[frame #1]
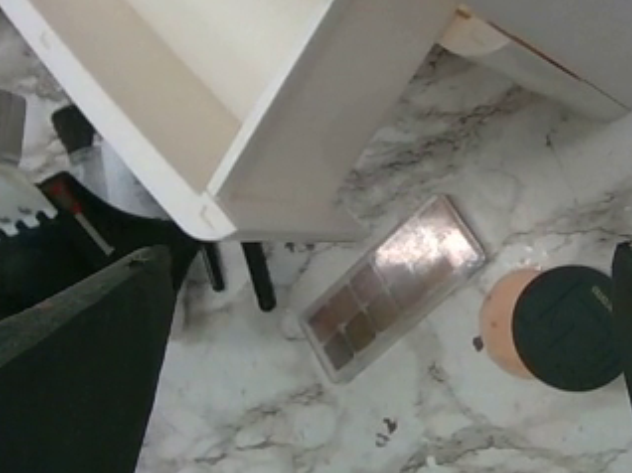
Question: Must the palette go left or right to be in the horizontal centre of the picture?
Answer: Left.

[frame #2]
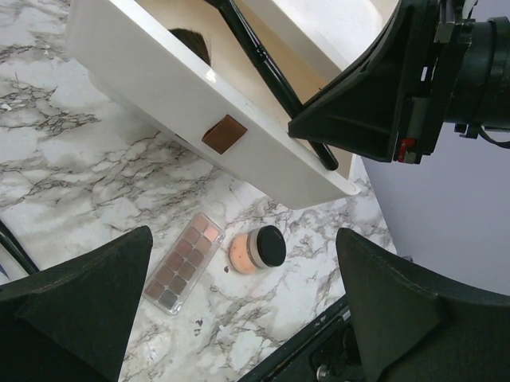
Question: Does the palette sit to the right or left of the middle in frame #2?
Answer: Left.

